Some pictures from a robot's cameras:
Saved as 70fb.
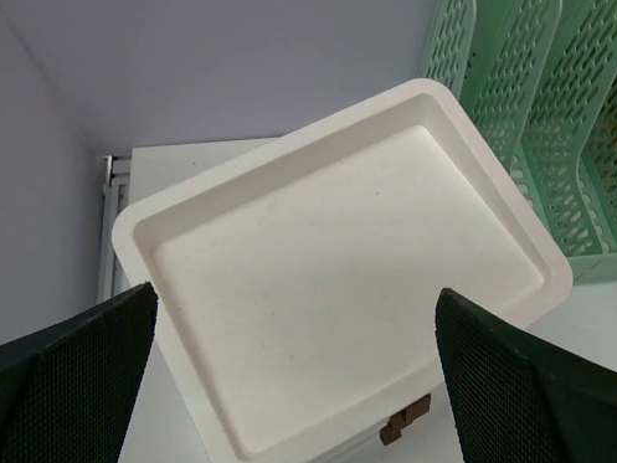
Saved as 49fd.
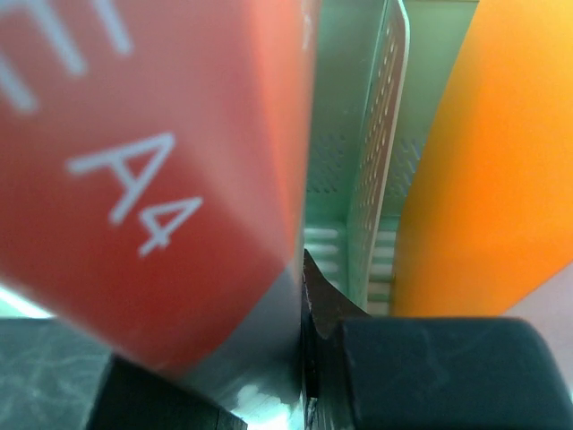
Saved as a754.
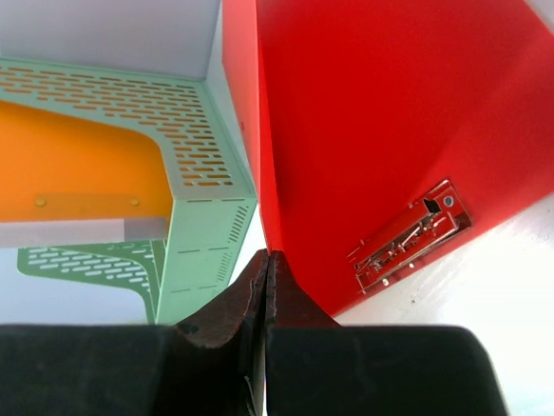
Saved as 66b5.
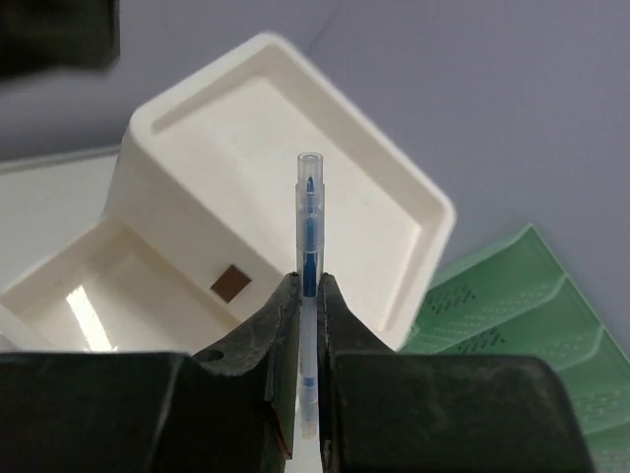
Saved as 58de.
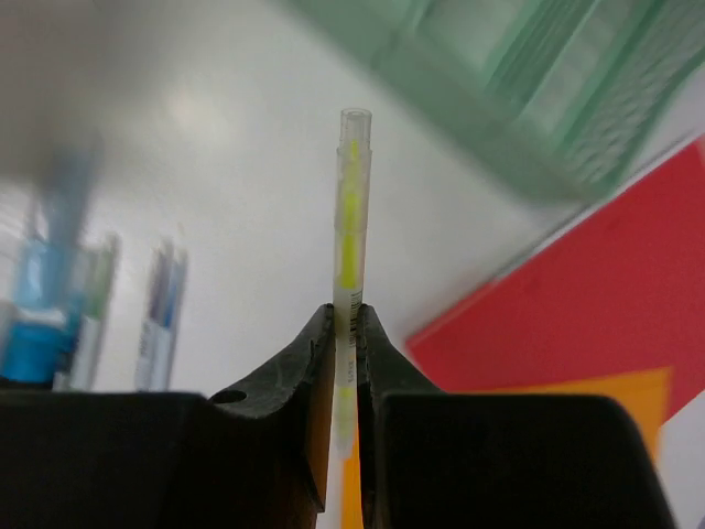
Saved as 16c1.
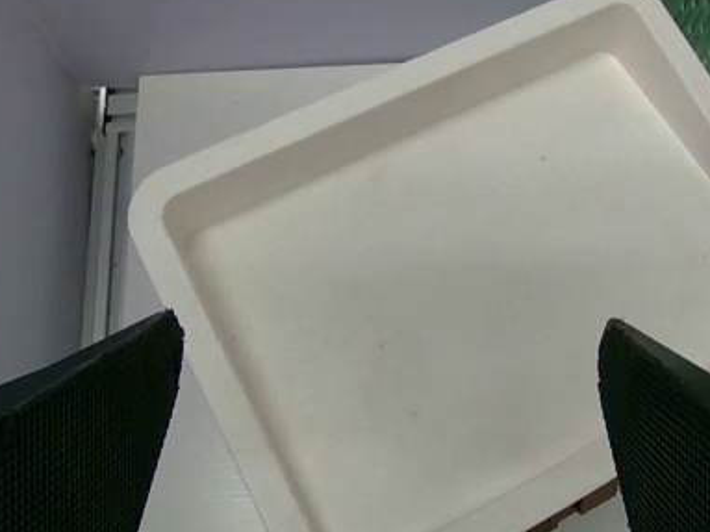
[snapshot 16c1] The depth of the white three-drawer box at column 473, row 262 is 332 millimetres.
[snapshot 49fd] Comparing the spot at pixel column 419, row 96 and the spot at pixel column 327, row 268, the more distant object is the spot at pixel column 327, row 268.
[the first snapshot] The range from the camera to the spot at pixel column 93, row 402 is 108 millimetres.
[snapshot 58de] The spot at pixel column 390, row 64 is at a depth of 266 millimetres.
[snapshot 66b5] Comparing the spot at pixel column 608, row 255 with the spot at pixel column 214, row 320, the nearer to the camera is the spot at pixel column 214, row 320.
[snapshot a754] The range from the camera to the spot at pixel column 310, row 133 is 277 millimetres.
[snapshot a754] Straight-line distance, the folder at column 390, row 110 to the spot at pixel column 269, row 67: 149 millimetres.
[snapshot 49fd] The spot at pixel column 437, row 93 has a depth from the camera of 282 millimetres.
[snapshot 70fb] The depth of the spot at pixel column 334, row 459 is 510 millimetres.
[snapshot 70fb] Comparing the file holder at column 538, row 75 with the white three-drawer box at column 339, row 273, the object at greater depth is the file holder.
